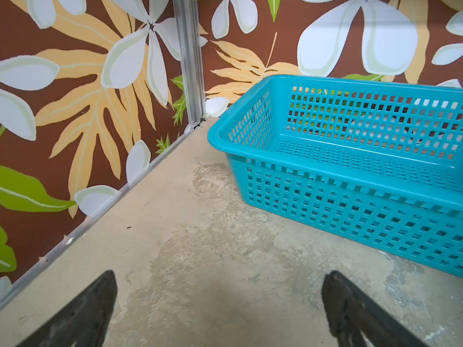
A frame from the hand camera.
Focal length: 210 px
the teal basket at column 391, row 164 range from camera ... 33.8 cm
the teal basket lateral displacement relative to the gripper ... 27.2 cm right
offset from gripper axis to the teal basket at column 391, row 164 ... 27.2 cm right, 6.5 cm down
